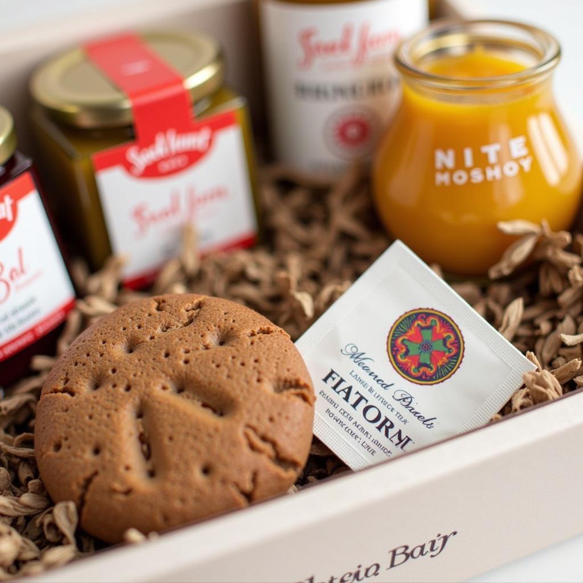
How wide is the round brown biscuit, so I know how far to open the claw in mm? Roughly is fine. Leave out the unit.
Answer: 71
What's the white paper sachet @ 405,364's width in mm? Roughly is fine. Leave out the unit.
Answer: 51
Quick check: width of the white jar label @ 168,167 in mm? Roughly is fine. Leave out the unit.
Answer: 48
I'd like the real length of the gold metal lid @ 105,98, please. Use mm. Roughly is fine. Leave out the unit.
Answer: 61
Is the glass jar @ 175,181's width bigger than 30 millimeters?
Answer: Yes.
